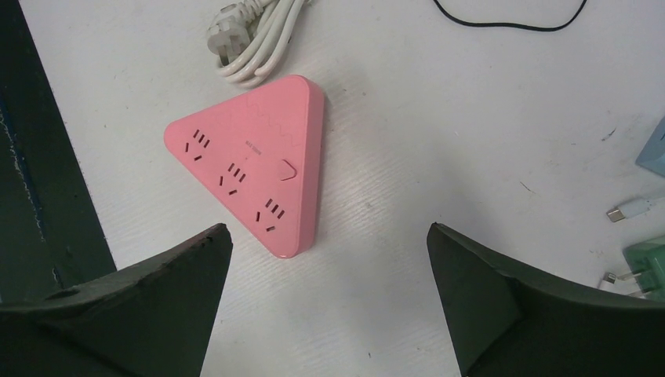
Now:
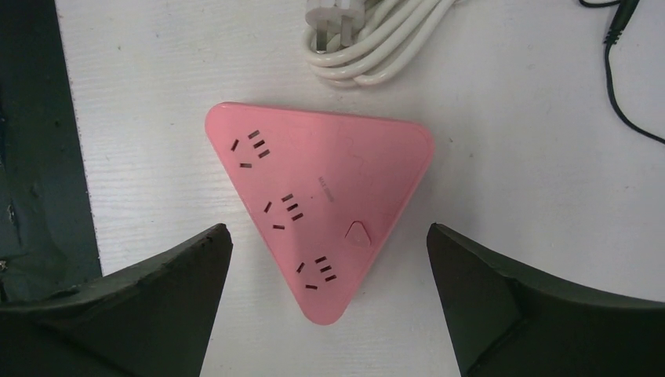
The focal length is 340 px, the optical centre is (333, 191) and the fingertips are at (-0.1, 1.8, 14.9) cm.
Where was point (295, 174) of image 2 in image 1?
[230, 147]
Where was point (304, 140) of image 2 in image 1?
[228, 120]
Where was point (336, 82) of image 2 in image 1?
[246, 83]
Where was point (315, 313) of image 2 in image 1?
[280, 250]
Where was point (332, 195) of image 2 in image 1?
[258, 150]
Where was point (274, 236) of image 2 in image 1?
[232, 200]
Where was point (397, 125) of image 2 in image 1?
[283, 81]
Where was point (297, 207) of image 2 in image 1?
[240, 171]
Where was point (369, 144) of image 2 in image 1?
[269, 102]
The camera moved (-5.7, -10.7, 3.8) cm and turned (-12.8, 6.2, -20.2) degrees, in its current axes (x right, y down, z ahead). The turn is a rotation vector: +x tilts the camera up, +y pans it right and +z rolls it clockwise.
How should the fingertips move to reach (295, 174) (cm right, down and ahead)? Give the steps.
In image 1: (230, 147)
Lens distortion: small
With the camera's turn undone = (230, 147) rotated by (12.8, -6.2, 20.2) degrees = (219, 20)
Disparity in y = 20 − 174 = -154 px
Pixels from centre = 20 − 191 = -171 px
Depth = (focal length × move down − pixels from centre × move ahead) / disparity = (340 × (-10.7) − (-171) × 3.8) / (-154) = (-3638 − (-649.8)) / (-154) = -2988.2 / (-154) = 19.4 cm
Right of the camera = (x − centre x) × depth / focal length = (295 − 333) × 19.4 / 340 = -2.2 cm
Down from the camera = (y − centre y) × depth / focal length = (174 − 191) × 19.4 / 340 = -1.0 cm
From the fingertips = (right, down, depth) − fingertips = (-2.2, -1.0, 19.4) − (-0.1, 1.8, 14.9) = (-2.1, -2.8, 4.5) cm
Between the fingers? no
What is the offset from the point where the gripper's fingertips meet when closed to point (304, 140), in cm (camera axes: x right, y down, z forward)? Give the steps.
In image 1: (228, 120)
Lens distortion: small
With the camera's turn undone = (228, 120) rotated by (12.8, -6.2, 20.2) degrees = (225, -12)
Disparity in y = -12 − 140 = -152 px
Pixels from centre = -12 − 191 = -203 px
Depth = (focal length × move down − pixels from centre × move ahead) / disparity = (340 × (-10.7) − (-203) × 3.8) / (-152) = (-3638 − (-771.4)) / (-152) = -2866.6 / (-152) = 18.9 cm
Right of the camera = (x − centre x) × depth / focal length = (304 − 333) × 18.9 / 340 = -1.6 cm
Down from the camera = (y − centre y) × depth / focal length = (140 − 191) × 18.9 / 340 = -2.8 cm
From the fingertips = (right, down, depth) − fingertips = (-1.6, -2.8, 18.9) − (-0.1, 1.8, 14.9) = (-1.5, -4.6, 4.0) cm
Between the fingers? no
